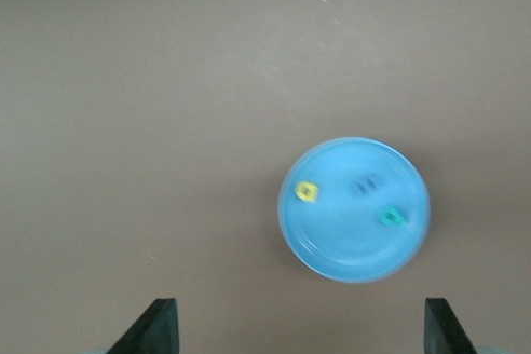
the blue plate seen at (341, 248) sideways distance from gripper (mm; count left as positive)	-27
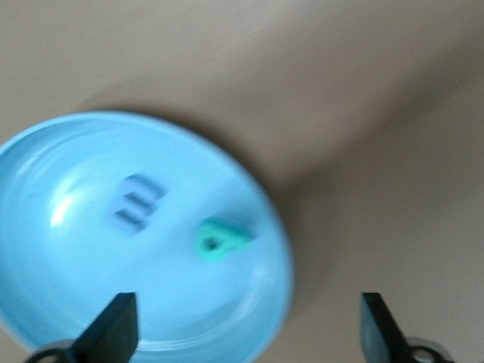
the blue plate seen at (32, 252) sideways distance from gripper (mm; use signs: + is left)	+149
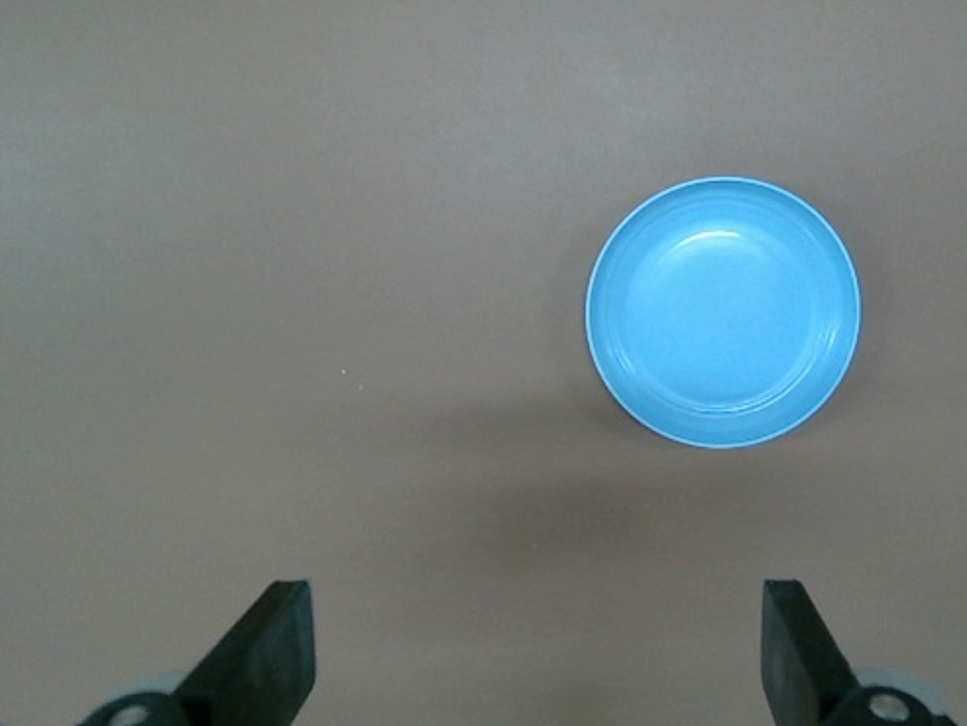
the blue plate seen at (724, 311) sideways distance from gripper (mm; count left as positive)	-111
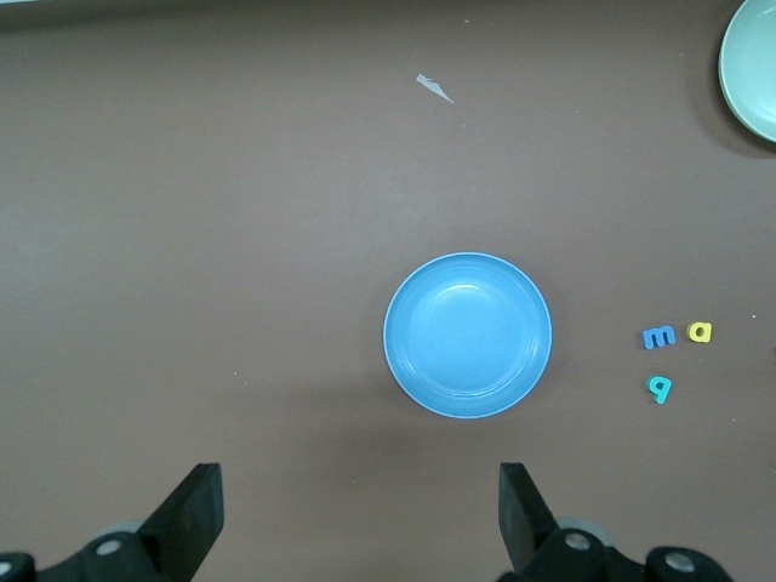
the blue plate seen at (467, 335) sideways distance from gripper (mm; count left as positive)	-101
